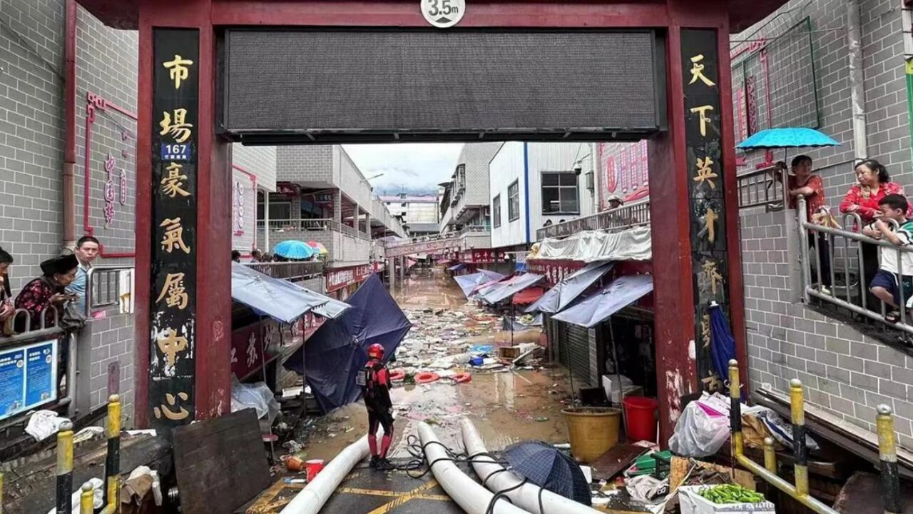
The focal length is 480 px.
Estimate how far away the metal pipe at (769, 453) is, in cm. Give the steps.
Edge pixels: (768, 437), (771, 472)
True size ~ 33.3 cm
Size in the image = sqrt((771 - 768)**2 + (472 - 437)**2) = 35 px
Depth = focal length * true size / size in the image = 480 * 33.3 / 35 = 456.7 cm
